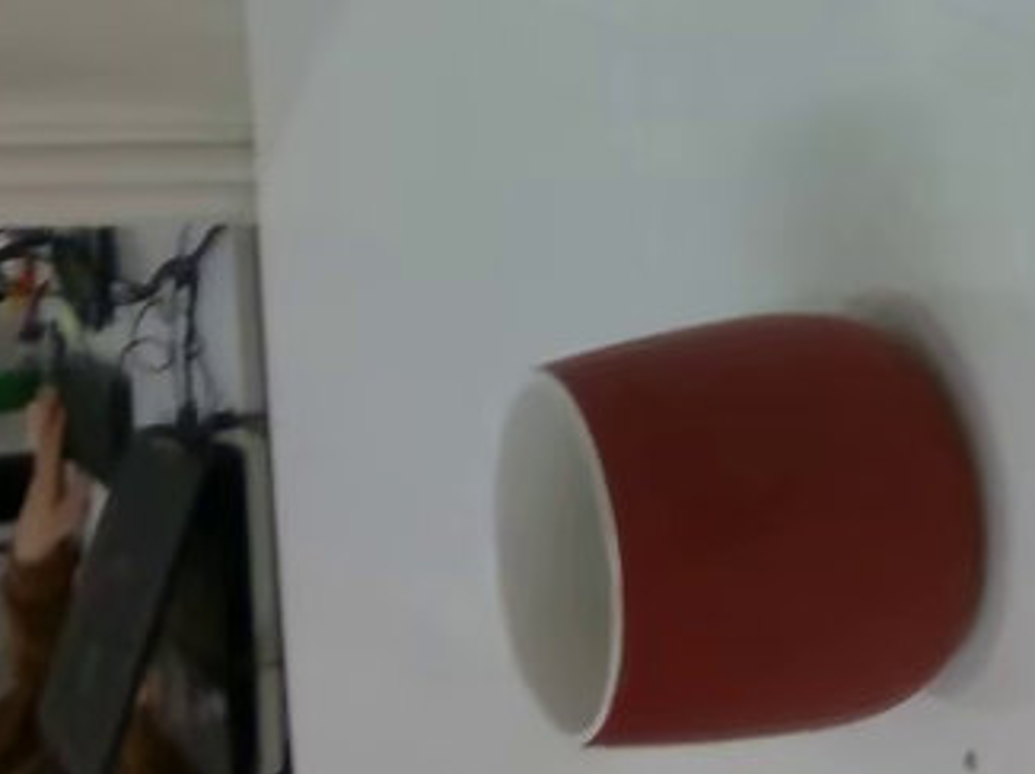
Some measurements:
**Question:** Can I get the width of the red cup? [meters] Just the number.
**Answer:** 0.111

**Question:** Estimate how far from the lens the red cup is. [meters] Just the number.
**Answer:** 0.391

